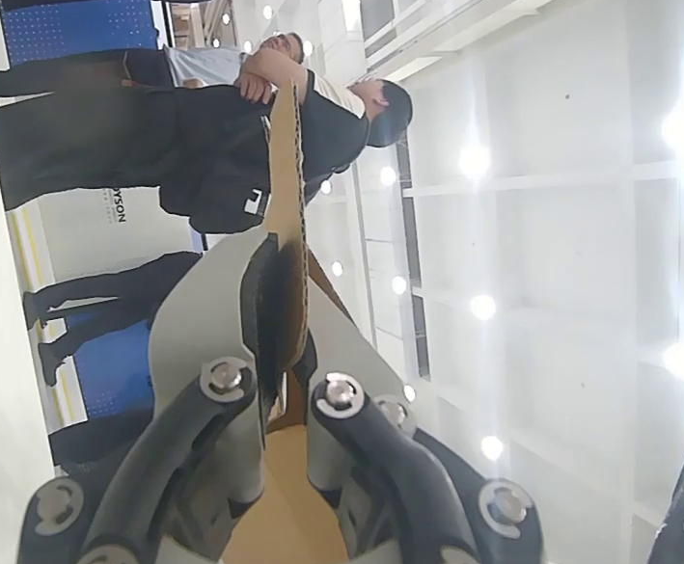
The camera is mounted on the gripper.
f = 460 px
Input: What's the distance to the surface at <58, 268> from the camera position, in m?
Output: Estimated at 2.872 metres.
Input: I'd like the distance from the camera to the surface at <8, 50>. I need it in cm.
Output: Depth: 258.3 centimetres.
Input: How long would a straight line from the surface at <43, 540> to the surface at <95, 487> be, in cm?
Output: Estimated: 1.1 centimetres.
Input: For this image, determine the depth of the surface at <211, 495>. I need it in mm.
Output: About 83 millimetres.
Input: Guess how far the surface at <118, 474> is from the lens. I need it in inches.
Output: Estimated at 2.7 inches.
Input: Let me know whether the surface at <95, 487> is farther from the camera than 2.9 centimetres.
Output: Yes.
